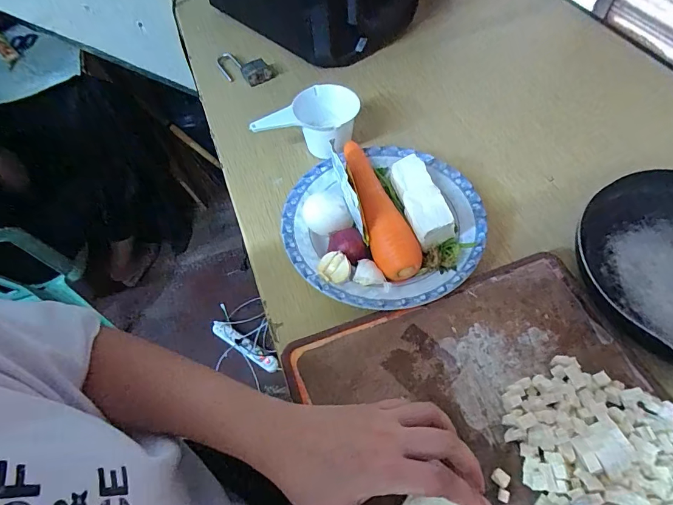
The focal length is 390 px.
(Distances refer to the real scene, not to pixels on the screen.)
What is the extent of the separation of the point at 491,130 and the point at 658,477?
427 mm

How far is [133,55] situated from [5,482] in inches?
44.38

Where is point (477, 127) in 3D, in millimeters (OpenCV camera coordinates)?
(198, -177, 555)

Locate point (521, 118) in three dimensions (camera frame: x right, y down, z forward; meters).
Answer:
(0.265, -0.192, 0.565)

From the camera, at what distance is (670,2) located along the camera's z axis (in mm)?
1051

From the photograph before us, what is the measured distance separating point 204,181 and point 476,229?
60.39 inches

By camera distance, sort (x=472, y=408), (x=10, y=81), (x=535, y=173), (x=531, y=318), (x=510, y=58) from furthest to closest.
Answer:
(x=10, y=81) → (x=510, y=58) → (x=535, y=173) → (x=531, y=318) → (x=472, y=408)

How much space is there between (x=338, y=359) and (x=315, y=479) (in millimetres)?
112

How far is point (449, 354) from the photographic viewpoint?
36.3cm

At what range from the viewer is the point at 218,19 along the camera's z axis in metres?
0.807

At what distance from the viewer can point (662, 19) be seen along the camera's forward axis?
1098mm

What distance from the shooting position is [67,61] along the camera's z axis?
1179mm

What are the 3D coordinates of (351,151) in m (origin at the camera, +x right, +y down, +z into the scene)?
(0.018, -0.122, 0.476)

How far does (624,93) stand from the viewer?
1.826 ft

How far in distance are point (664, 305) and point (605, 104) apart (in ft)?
1.030

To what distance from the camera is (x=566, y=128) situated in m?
0.548

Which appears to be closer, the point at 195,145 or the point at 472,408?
the point at 472,408

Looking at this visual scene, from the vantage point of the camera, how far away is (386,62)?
25.11 inches

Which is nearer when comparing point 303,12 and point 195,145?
point 303,12

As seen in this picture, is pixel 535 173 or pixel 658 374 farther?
pixel 535 173

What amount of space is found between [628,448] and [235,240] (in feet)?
5.235

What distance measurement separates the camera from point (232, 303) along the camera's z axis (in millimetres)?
1654

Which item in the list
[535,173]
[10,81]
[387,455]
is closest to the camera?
[387,455]
